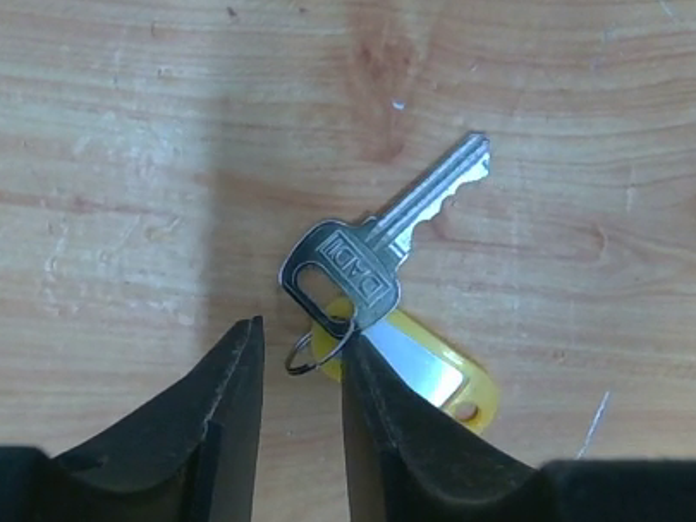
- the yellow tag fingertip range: 4 cm.
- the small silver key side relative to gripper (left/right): Right.
